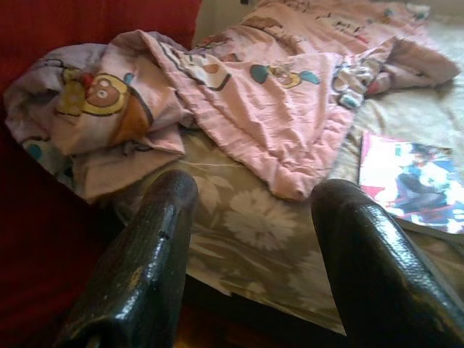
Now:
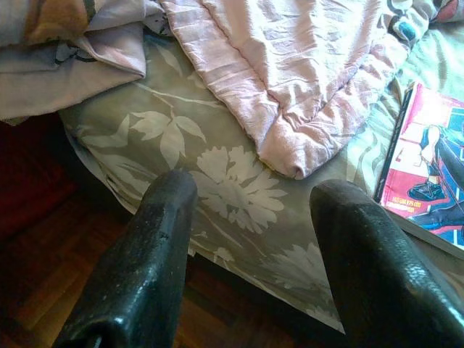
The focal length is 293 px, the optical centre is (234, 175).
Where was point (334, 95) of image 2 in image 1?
[312, 147]
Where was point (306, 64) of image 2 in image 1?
[289, 131]
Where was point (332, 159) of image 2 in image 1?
hidden
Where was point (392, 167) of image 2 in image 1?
[362, 184]
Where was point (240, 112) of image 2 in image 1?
[253, 166]
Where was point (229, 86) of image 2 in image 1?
[242, 152]
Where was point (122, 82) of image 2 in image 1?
[170, 160]
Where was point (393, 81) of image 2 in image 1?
[349, 134]
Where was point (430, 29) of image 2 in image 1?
[365, 99]
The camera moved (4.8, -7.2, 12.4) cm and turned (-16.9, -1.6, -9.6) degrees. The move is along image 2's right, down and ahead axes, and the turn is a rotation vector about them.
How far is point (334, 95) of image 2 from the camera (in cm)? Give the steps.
Match in image 1: (312, 147)
Lens distortion: small
With the camera's turn undone = (312, 147) rotated by (16.9, 1.6, 9.6) degrees = (338, 70)
Disparity in y = 70 − 95 = -25 px
Pixels from centre = 70 − 175 = -105 px
Depth = (focal length × move down − pixels from centre × move ahead) / disparity = (293 × (-7.2) − (-105) × 12.4) / (-25) = (-2109.6 − (-1302)) / (-25) = -807.6 / (-25) = 32.3 cm
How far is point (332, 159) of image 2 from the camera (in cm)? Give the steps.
Match in image 1: hidden, so can't triangulate
Depth by eye ≈ 29.2 cm
